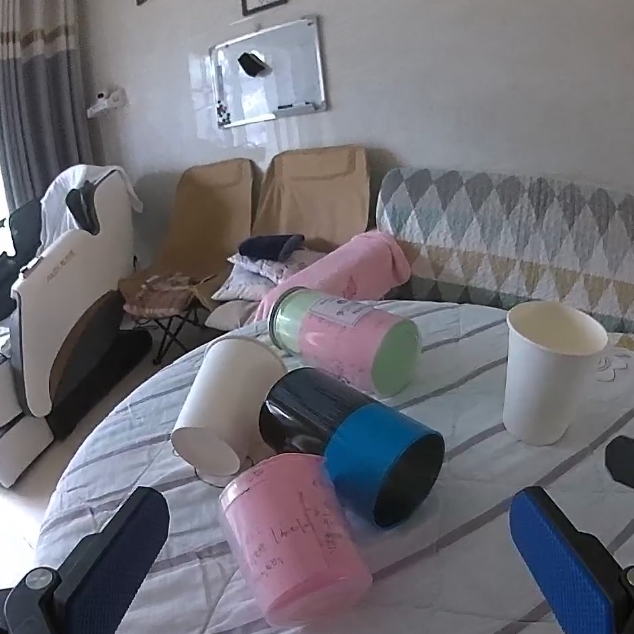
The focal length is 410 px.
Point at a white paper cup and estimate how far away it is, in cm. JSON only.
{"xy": [225, 409], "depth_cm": 26.8}
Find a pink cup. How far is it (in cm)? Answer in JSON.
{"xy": [296, 537], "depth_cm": 17.0}
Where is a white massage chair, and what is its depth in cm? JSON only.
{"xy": [58, 319], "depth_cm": 133.7}
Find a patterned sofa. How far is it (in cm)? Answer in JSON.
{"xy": [581, 251], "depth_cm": 107.5}
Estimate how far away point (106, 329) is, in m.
1.648
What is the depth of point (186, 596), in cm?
19.6
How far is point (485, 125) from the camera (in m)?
1.195
